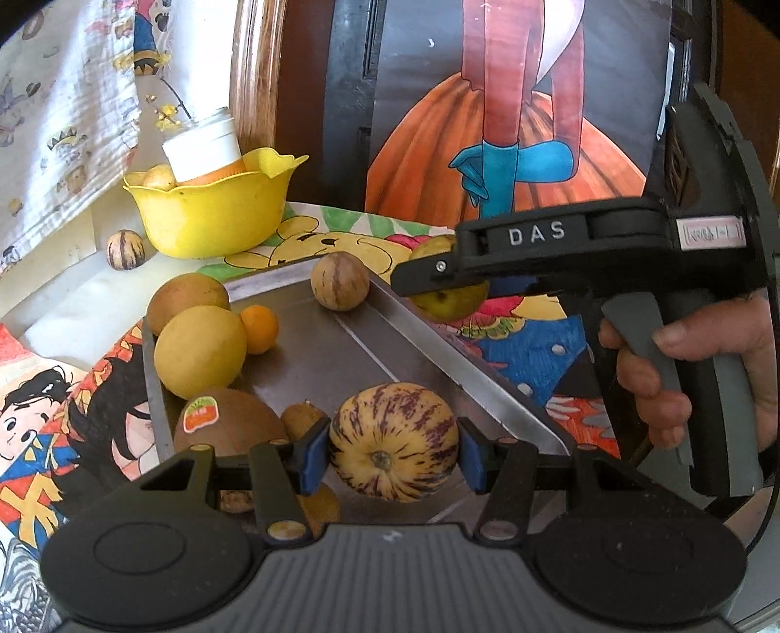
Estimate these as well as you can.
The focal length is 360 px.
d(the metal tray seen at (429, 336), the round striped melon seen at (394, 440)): 5.8 inches
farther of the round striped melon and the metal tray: The metal tray
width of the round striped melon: 1.9 inches
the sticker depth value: 5.5 inches
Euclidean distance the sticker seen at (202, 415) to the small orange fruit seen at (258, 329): 3.9 inches
